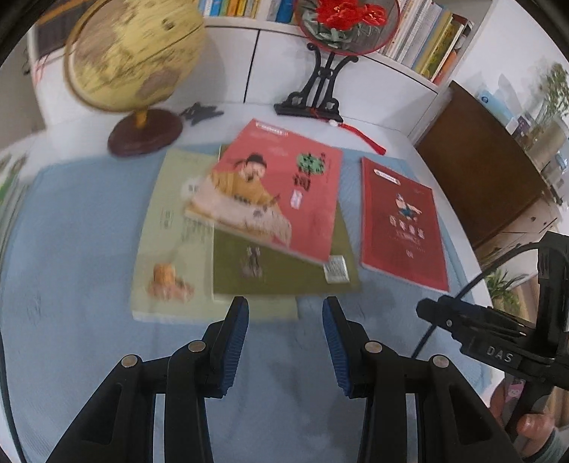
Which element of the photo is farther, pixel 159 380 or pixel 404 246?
pixel 404 246

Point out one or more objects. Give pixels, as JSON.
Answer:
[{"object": "round embroidered fan", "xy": [346, 18]}, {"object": "light-blue textured mat", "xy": [78, 255]}]

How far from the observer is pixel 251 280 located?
221 mm

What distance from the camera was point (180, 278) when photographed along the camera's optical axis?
7.95 inches

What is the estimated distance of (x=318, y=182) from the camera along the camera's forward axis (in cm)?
31.5

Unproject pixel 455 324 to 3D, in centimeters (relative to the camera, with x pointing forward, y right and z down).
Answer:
(13.4, 13.5, 7.1)

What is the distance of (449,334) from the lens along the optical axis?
0.822ft

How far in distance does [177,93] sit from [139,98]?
0.654 ft

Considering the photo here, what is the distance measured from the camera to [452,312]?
14.1cm

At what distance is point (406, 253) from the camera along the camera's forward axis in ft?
0.979

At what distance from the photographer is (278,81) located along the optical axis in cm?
40.2

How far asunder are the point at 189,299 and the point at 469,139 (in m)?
0.664

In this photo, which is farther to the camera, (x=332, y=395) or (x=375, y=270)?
(x=375, y=270)

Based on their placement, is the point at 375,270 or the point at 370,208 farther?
the point at 370,208

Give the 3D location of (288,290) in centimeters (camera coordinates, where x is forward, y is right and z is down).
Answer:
(22.7, 0.4, 5.8)

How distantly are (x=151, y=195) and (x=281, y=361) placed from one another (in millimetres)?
238

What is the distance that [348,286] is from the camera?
250 mm
